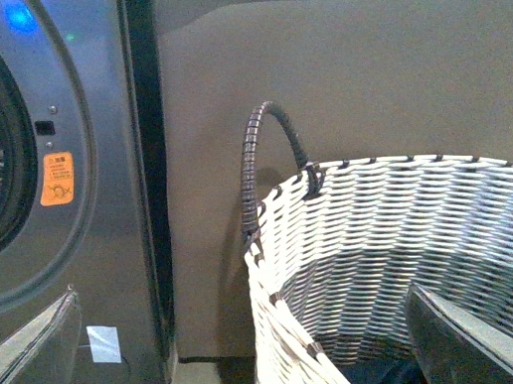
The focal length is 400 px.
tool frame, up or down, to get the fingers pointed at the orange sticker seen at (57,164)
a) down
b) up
a
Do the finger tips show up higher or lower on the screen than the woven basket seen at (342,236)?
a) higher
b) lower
b
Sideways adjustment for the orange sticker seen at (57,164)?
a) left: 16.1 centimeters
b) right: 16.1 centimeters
a
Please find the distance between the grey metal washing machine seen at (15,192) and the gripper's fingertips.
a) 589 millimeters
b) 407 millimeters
b
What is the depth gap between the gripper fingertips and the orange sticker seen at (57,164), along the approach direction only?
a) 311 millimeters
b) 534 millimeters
a
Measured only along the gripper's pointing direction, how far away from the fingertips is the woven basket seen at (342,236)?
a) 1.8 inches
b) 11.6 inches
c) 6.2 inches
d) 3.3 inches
b
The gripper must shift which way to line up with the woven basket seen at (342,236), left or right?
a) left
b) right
b
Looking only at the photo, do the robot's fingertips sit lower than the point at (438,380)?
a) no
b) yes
a
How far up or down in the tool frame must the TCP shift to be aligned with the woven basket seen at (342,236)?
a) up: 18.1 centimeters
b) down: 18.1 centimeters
b
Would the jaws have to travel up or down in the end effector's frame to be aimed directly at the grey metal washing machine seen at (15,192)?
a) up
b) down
b
